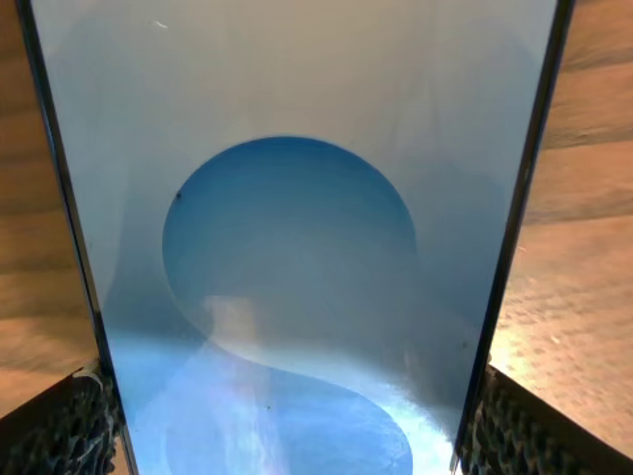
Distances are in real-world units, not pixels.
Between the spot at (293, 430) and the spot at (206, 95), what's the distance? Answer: About 2.8 inches.
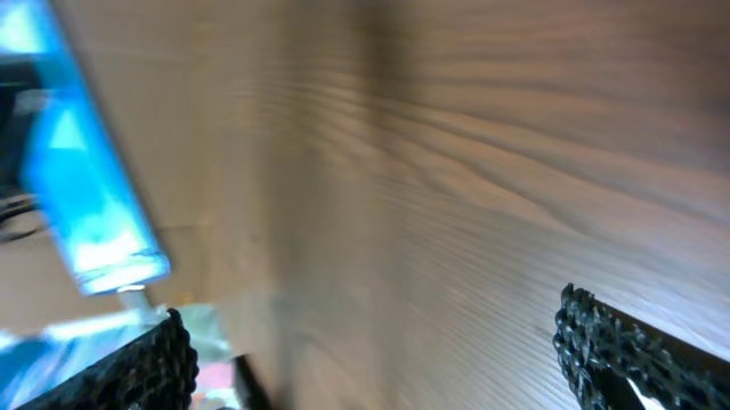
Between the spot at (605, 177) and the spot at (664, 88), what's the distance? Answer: About 1.3 inches.
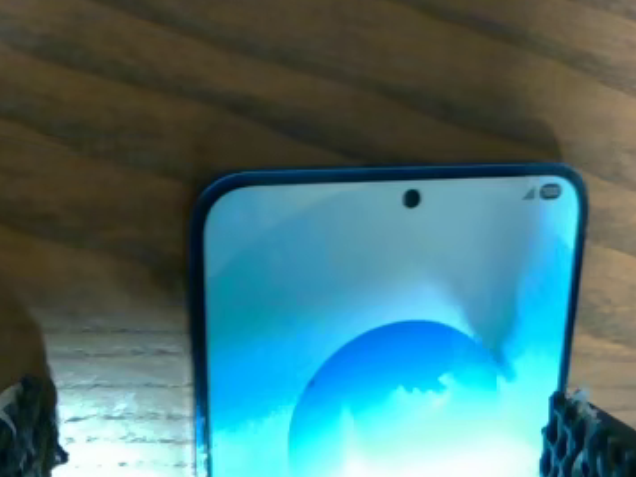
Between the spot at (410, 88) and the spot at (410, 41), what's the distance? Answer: About 0.3 inches.
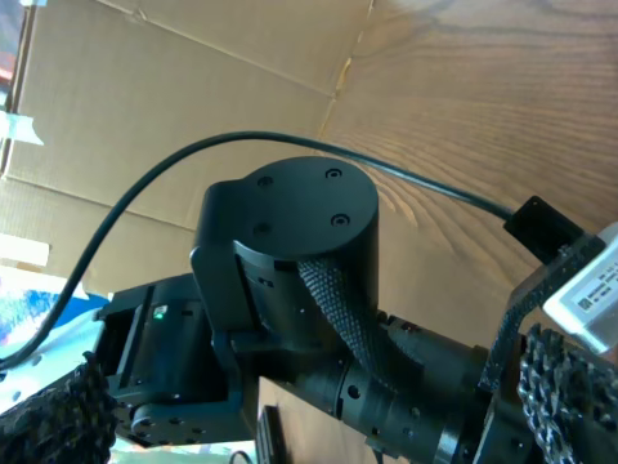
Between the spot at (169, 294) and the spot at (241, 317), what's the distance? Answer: About 2.5 inches.
